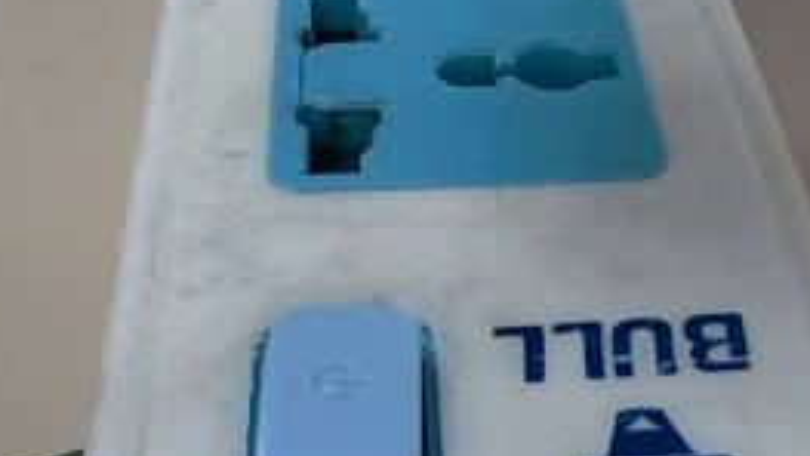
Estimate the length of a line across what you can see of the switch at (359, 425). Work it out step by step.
Real span ~ 1.1 cm
Edges: (251, 425), (432, 425)
Span in the image = 432 - 251 = 181 px
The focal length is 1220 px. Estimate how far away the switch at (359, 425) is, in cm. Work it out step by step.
Distance = focal length * real span / span in the image = 1220 * 1.1 / 181 = 7.4 cm
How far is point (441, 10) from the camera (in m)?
0.11
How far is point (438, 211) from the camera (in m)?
0.09
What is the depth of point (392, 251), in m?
0.09
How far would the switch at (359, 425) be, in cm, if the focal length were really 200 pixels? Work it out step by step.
Distance = focal length * real span / span in the image = 200 * 1.1 / 181 = 1.2 cm
